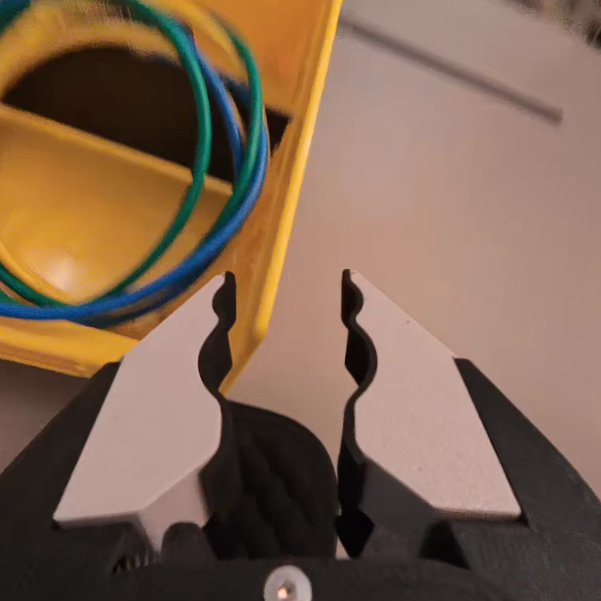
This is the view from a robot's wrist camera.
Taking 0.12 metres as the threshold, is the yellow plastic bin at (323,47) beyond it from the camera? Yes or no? Yes
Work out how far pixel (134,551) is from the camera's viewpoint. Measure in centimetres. 6 centimetres
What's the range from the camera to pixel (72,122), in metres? 0.26 metres
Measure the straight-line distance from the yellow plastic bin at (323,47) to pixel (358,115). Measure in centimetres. 15 centimetres
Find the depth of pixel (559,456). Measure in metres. 0.07 metres
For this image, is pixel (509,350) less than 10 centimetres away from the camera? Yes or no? No
